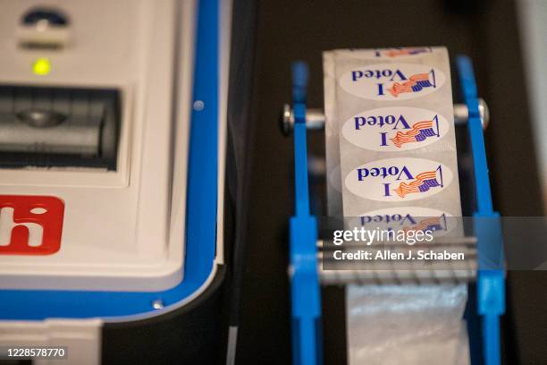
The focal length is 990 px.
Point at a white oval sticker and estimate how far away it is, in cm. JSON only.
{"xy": [395, 129], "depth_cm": 47.1}
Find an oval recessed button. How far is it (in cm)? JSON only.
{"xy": [41, 118], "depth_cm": 46.6}
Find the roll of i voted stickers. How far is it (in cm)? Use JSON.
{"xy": [390, 129], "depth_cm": 47.1}
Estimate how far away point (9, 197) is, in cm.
45.1
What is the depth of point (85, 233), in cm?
44.7
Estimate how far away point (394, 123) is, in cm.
47.2
